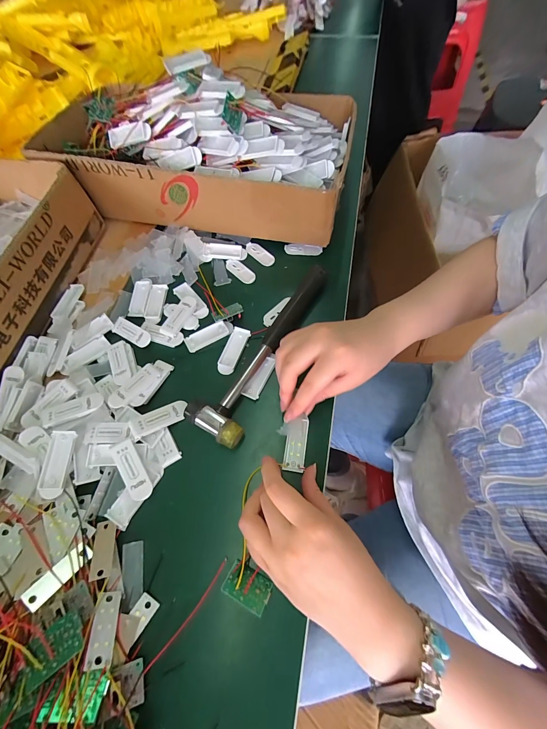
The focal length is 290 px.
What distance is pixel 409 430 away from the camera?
1.464 feet

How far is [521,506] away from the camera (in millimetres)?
197

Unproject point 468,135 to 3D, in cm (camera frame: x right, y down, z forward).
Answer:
(54.3, -63.8, 82.1)

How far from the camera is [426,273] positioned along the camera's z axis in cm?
132.2

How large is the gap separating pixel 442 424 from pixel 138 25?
1.029 m

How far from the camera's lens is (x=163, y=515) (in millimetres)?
266

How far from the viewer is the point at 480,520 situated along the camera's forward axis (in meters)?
0.236

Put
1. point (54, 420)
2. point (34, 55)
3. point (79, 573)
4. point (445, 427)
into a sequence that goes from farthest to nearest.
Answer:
1. point (34, 55)
2. point (445, 427)
3. point (54, 420)
4. point (79, 573)

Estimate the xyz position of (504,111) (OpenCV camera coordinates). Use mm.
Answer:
(849, -933, 1084)

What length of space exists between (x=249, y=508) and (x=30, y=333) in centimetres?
30.4

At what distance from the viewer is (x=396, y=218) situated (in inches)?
45.50

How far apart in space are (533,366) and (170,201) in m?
0.416

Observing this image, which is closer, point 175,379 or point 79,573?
point 79,573

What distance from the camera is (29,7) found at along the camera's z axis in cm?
62.9

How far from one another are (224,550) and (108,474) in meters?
0.129

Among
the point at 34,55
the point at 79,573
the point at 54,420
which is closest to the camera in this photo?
the point at 79,573

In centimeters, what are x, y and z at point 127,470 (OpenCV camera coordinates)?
(-13.3, 9.6, 26.8)

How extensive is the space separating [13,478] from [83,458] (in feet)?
0.189

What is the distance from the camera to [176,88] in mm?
342

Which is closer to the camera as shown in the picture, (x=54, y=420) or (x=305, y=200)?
(x=54, y=420)

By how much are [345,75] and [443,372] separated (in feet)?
2.878

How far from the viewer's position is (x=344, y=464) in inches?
25.54

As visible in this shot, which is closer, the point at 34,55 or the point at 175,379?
the point at 175,379
